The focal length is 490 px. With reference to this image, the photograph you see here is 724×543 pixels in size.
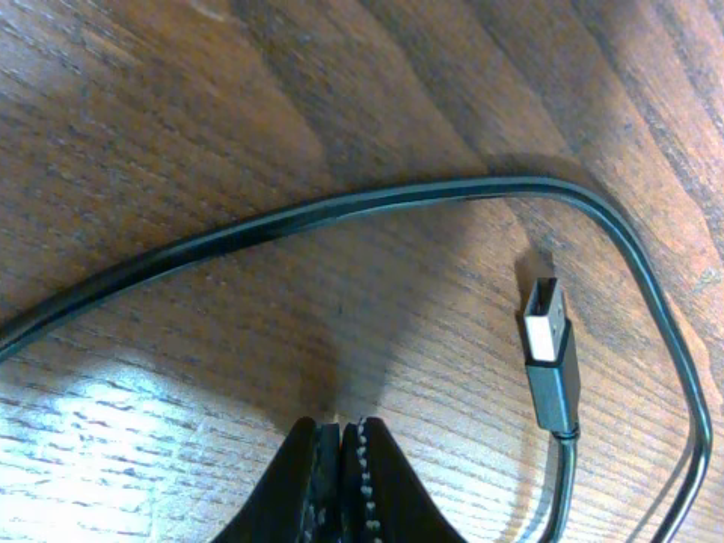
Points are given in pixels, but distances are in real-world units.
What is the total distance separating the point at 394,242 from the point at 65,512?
76mm

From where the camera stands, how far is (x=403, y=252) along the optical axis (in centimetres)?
8.8

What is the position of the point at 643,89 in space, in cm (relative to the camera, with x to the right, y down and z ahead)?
(5.2, -3.4, 9.2)

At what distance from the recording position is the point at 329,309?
0.286ft

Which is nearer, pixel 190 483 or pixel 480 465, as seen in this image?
pixel 190 483

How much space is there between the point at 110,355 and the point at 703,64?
119mm

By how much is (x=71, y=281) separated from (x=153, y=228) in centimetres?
1.4

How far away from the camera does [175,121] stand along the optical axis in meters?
0.065

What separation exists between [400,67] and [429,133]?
0.012 meters

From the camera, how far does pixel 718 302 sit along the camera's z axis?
0.133m

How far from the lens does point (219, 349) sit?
0.082m

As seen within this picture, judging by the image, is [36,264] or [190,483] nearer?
[36,264]

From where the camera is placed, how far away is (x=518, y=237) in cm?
9.6

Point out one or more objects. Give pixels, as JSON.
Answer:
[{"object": "black cable", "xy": [305, 219]}]

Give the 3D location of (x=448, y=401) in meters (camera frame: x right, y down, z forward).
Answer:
(0.019, 0.029, 0.110)

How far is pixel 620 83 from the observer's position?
9.0 centimetres

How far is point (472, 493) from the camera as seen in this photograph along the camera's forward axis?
0.427 ft

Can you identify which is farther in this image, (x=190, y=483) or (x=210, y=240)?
(x=190, y=483)
